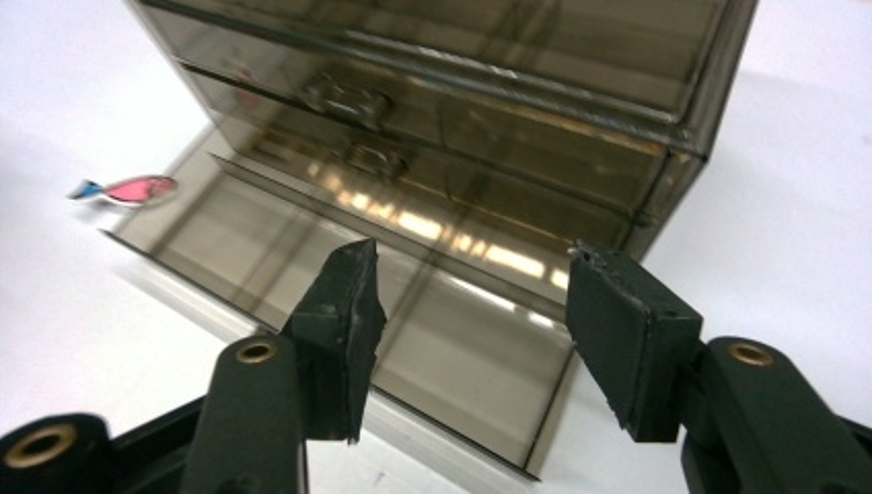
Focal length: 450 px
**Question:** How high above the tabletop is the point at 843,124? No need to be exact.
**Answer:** 0 centimeters

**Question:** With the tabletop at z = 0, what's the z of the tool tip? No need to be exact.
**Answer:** 10 centimeters

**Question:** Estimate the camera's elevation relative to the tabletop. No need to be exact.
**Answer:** 20 centimeters

